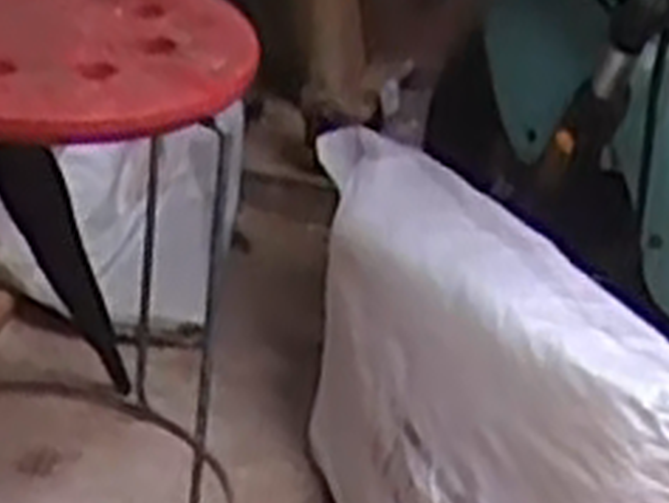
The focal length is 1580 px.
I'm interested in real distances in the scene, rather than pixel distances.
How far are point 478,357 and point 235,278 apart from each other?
1.983 feet

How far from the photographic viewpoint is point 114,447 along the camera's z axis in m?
1.496

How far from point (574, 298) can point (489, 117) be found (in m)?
0.422

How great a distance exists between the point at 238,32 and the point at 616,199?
538mm

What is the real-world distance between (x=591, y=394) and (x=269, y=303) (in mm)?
650

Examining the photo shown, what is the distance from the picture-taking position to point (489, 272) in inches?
49.51

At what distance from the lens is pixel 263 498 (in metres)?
1.449

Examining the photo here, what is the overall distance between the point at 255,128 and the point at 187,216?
27.9 cm

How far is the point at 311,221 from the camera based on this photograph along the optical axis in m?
1.885

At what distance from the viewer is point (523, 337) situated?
1.178m

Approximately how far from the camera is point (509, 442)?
1146 millimetres

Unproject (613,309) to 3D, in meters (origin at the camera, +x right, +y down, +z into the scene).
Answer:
(0.213, 0.044, 1.217)

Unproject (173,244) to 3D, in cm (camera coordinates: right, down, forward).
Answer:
(-18.3, -0.8, 179.6)

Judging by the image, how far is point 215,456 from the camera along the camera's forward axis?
4.871ft

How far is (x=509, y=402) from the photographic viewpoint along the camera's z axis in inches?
45.35

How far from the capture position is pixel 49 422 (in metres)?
1.490

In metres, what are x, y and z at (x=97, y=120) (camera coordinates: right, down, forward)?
(-0.155, -0.086, 1.030)

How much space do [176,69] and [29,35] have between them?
4.82 inches
